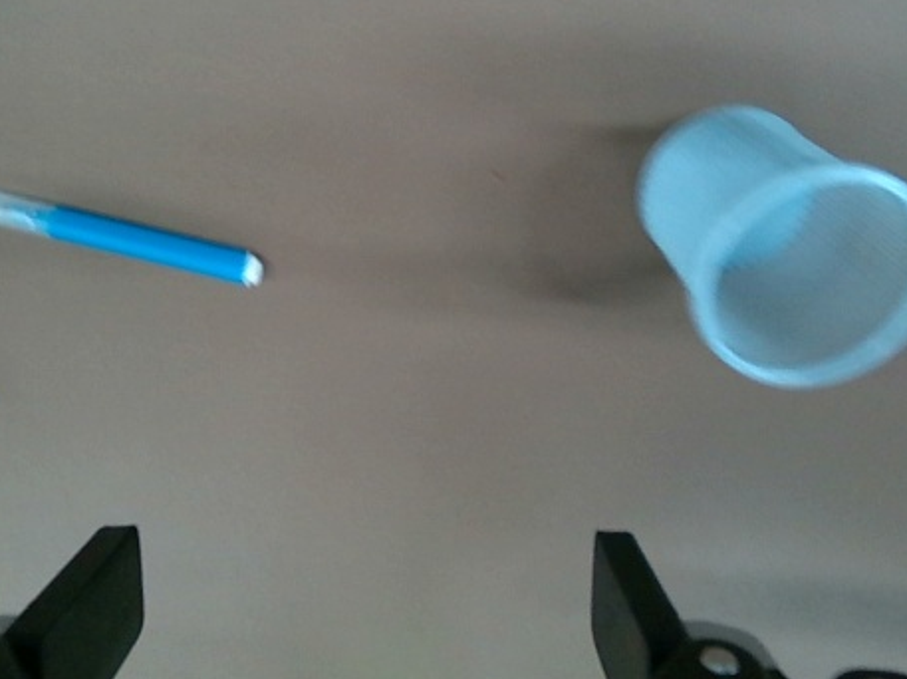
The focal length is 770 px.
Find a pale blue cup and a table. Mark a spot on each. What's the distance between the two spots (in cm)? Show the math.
Pale blue cup: pixel (800, 253), depth ≈ 35.7 cm
Table: pixel (366, 626), depth ≈ 49.4 cm
Gap across the image ≈ 32.0 cm
Depth gap = 49.4 − 35.7 = 13.7 cm
Total distance = √(gap across the image² + depth gap²) = √(32.0² + 13.7²) = 34.8 cm
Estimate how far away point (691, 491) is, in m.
0.45
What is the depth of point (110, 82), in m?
0.34
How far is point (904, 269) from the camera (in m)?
0.29
